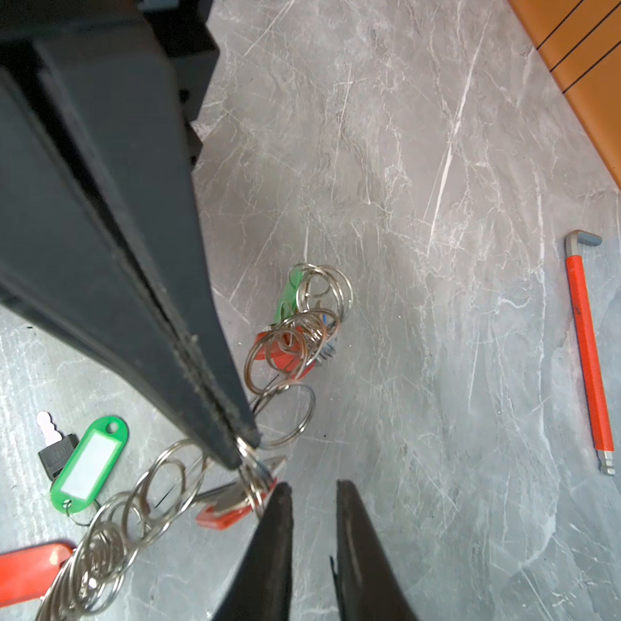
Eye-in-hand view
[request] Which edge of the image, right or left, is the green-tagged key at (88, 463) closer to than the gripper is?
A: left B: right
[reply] A: left
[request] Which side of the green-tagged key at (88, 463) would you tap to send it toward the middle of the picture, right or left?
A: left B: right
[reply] A: left
